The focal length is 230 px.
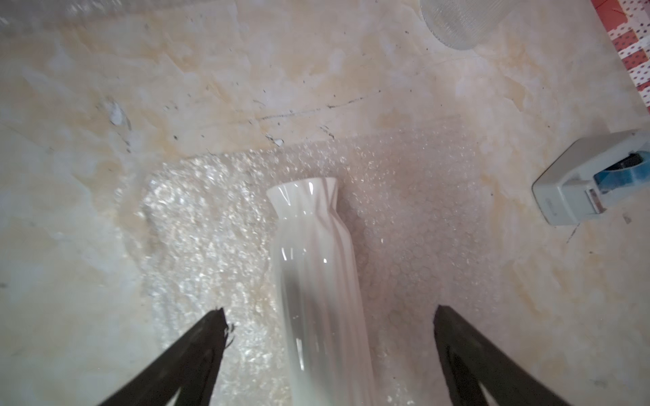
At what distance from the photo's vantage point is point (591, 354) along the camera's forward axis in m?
0.262

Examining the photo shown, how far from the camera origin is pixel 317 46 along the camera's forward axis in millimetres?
211

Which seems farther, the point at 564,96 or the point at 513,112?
the point at 564,96

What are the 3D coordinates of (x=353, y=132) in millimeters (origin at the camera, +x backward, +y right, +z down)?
(-213, 25, -58)

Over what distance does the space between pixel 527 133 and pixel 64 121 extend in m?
0.432

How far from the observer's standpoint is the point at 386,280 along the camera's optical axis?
20.9 cm

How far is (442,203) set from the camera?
230mm

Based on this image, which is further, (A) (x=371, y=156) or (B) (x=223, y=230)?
(A) (x=371, y=156)

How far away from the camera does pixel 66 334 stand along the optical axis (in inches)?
5.94

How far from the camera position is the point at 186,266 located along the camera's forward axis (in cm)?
17.0

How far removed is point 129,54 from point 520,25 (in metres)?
0.411

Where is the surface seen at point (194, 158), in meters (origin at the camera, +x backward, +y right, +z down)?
(-0.178, -0.103, -0.030)

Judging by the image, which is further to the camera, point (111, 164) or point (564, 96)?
point (564, 96)

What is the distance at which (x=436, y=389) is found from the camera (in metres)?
0.212

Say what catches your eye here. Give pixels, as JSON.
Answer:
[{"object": "white vase", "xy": [317, 281]}]

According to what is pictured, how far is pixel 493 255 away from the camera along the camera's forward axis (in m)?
0.240

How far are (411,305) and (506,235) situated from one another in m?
0.132

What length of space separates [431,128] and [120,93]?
26.9cm
